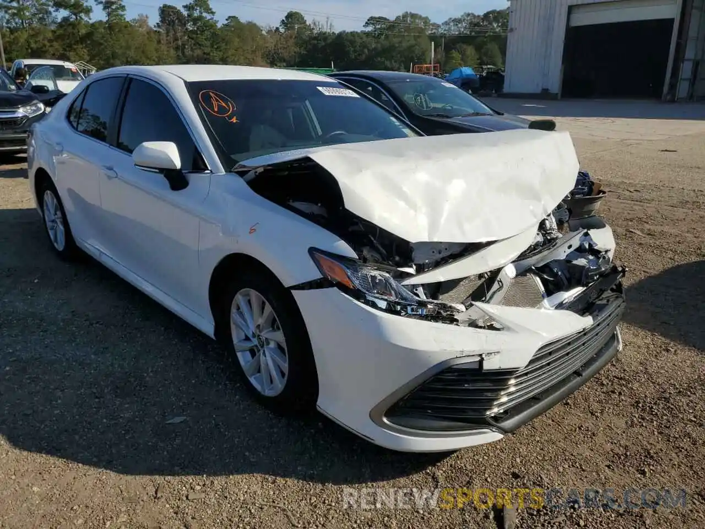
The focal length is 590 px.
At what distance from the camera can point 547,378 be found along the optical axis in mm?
2631

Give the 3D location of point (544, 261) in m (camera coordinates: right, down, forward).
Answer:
(1.04, -0.02, 3.21)

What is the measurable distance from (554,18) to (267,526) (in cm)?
3563

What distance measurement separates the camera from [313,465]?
2.69 metres

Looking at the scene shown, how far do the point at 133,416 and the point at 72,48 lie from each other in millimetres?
55636

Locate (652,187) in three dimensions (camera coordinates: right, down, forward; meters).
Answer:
(4.24, -1.09, 8.41)

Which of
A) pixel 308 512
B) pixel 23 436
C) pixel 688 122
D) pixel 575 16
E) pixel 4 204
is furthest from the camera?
pixel 575 16

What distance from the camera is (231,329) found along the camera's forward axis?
10.3 feet

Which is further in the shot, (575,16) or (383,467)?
(575,16)

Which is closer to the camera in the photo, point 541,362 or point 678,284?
point 541,362

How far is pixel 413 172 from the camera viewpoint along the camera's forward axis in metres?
2.80

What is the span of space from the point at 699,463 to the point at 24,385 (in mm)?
3445

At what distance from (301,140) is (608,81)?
134ft

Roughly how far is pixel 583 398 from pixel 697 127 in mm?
17003

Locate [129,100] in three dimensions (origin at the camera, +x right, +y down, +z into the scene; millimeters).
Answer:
(-1510, -1111, 4027)

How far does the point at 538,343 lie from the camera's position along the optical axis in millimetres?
2445

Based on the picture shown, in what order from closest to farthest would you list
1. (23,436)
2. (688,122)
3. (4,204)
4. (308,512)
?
1. (308,512)
2. (23,436)
3. (4,204)
4. (688,122)

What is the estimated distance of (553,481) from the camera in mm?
2576

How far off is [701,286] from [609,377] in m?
1.89

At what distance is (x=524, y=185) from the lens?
309cm

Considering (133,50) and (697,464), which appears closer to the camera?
(697,464)

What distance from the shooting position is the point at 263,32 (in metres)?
77.6

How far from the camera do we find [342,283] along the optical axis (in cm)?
243
